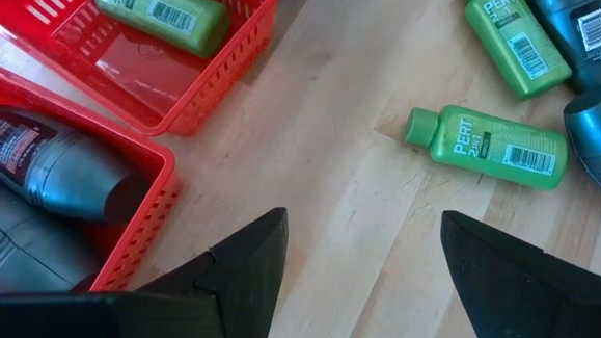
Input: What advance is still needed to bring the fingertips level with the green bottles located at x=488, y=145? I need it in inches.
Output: 4.0in
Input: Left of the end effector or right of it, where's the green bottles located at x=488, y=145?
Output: right
